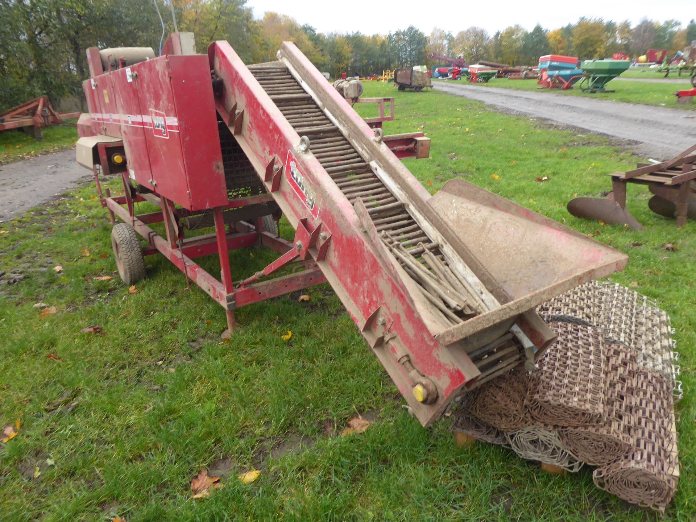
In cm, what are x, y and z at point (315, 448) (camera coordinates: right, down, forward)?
(-20, 114, 281)

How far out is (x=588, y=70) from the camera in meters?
22.1

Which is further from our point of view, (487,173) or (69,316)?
(487,173)

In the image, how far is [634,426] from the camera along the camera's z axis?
2.43 meters

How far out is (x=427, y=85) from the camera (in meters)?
27.7

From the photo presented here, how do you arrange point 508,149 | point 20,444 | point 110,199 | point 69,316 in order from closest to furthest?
point 20,444 < point 69,316 < point 110,199 < point 508,149

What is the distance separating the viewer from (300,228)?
9.48 feet

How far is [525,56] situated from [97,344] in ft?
211

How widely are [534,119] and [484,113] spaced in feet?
7.81

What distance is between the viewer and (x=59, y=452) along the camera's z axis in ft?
9.45

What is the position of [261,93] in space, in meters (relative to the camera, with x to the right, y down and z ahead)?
(-0.58, -1.13, 3.12)

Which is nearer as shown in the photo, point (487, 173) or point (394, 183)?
point (394, 183)

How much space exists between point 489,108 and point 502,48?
48065 mm

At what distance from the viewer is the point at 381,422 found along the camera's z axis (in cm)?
295

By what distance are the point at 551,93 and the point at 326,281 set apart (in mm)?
22955

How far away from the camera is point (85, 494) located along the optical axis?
2.54 metres

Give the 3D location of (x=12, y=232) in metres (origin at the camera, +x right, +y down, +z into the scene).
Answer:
(-5.12, -0.44, 7.09)

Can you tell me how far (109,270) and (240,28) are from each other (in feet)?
127

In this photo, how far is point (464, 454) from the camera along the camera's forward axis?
265 cm

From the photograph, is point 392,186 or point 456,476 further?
point 392,186

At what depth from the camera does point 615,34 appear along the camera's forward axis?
61656 millimetres

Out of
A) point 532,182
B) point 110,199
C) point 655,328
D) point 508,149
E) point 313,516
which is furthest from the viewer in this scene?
point 508,149

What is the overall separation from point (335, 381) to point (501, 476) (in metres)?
1.31
